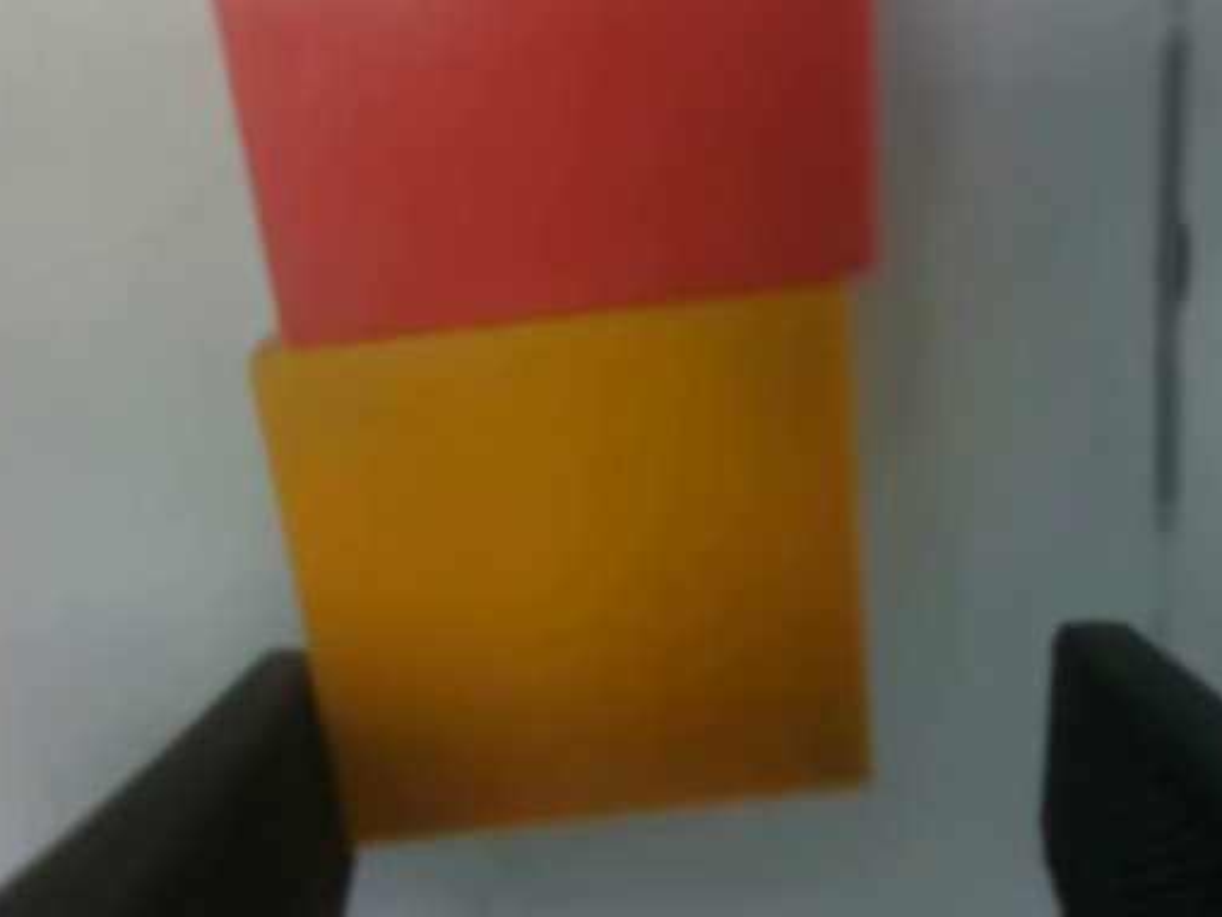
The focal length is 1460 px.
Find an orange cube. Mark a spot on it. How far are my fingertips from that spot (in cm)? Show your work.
Where the fingertips would meet: at (663, 706), depth ≈ 12.0 cm
Orange cube: at (580, 557), depth ≈ 9.8 cm
Ahead = object depth - fingertip depth = 9.8 - 12.0 = -2.2 cm
Right of the fingertips ≈ -0.6 cm
Down from the fingertips ≈ -1.5 cm
Distance = sqrt(ahead^2 + right^2 + down^2) = sqrt((-2.2)^2 + (-0.6)^2 + (-1.5)^2) = 2.7 cm
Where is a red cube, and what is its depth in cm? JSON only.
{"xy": [532, 27], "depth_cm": 8.9}
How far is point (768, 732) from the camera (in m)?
0.103
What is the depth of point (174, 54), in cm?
12.3
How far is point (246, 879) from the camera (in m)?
0.094
